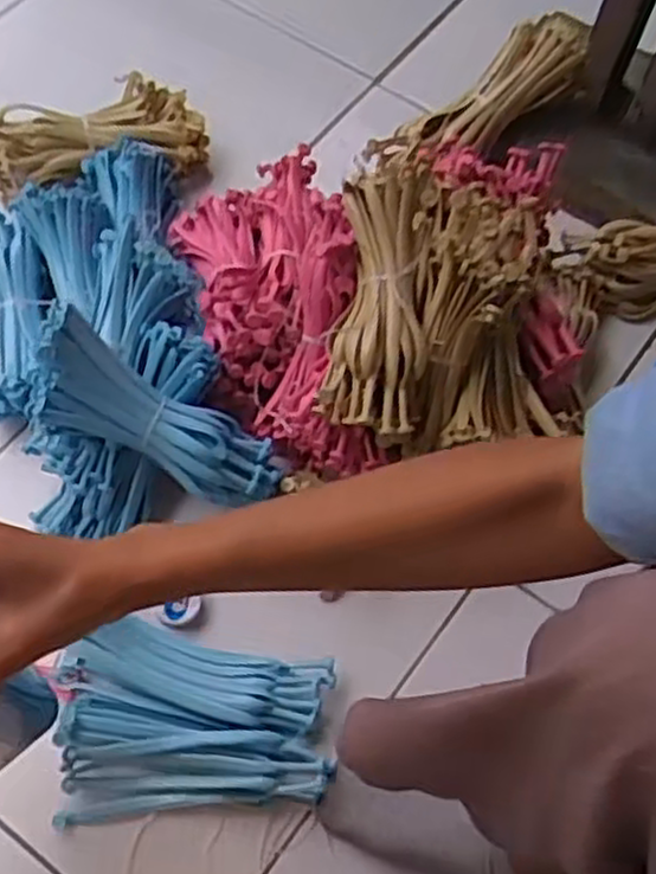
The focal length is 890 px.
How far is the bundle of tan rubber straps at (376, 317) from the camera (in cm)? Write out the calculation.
Opposite edges: (415, 153), (382, 445)
Actual span: about 22.1 cm
Span in pixels = sqrt((415 - 382)^2 + (445 - 153)^2) = 294 px
Depth = focal length * actual span / span in pixels = 890 * 22.1 / 294 = 66.9 cm
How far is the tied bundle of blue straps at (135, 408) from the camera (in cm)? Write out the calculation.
Opposite edges: (43, 333), (274, 495)
Actual span: about 22.3 cm
Span in pixels = sqrt((274 - 43)^2 + (495 - 333)^2) = 282 px
Depth = focal length * actual span / span in pixels = 890 * 22.3 / 282 = 70.4 cm
